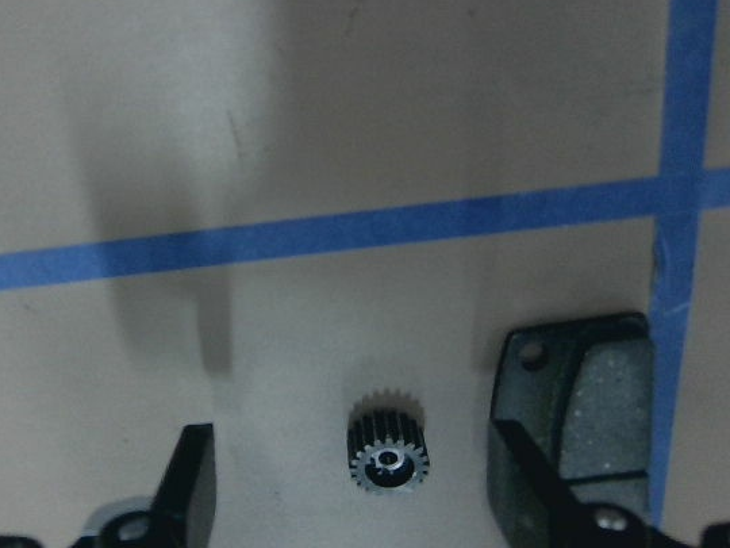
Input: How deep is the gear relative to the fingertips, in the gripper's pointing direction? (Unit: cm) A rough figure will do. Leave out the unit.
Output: 1
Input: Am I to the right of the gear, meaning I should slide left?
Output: no
